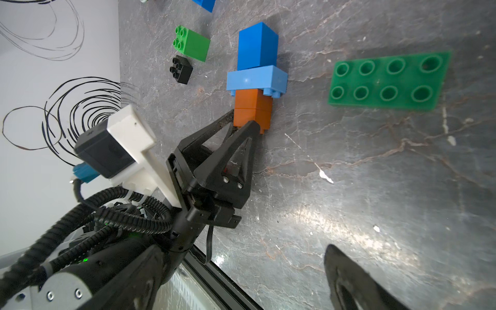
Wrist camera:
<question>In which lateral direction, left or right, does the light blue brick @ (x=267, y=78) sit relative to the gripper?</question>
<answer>right</answer>
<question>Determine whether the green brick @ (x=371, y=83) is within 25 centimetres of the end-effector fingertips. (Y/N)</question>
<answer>Y</answer>
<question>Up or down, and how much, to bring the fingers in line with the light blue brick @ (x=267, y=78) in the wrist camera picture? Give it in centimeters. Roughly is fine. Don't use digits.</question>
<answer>seven centimetres up</answer>
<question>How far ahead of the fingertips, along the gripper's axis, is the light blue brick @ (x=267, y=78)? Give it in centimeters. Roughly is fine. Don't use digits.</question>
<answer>twelve centimetres</answer>
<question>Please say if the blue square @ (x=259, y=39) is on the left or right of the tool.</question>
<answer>right</answer>
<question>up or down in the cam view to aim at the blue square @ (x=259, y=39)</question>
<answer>up</answer>
